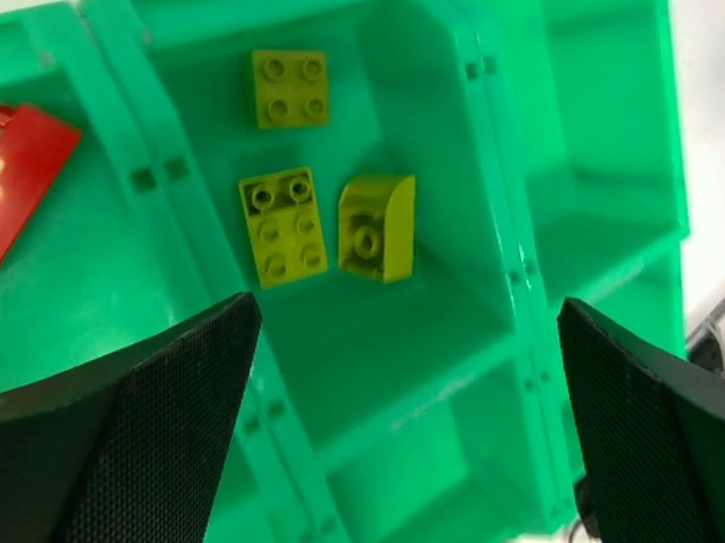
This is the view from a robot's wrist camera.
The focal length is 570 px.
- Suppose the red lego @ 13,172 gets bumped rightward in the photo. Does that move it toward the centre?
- yes
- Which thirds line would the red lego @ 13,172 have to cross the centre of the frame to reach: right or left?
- right
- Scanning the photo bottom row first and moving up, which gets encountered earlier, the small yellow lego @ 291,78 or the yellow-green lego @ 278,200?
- the yellow-green lego
